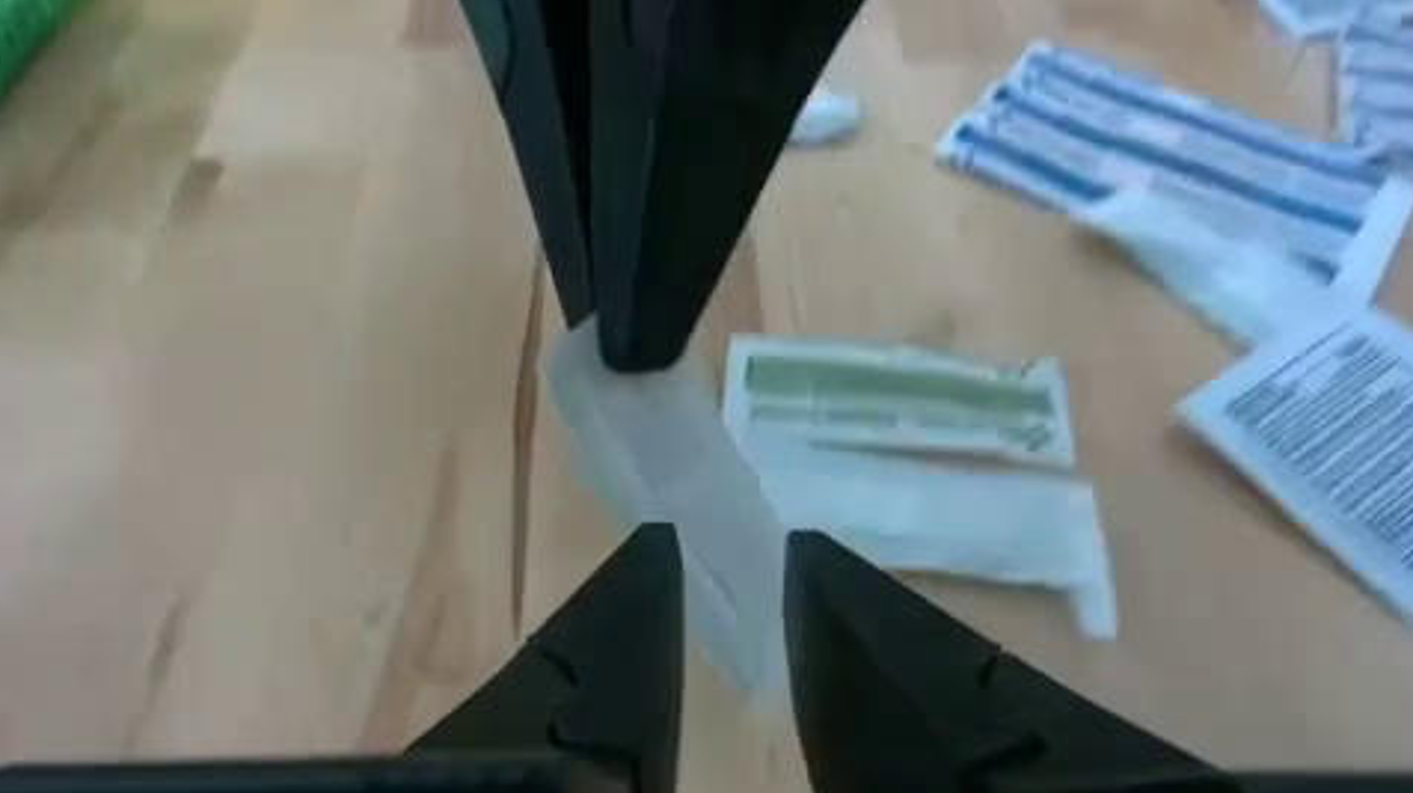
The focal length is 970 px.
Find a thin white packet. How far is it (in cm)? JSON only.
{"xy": [1239, 283], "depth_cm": 18.3}
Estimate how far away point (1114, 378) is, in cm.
17.3
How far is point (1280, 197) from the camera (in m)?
0.200
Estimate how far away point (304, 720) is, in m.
0.141
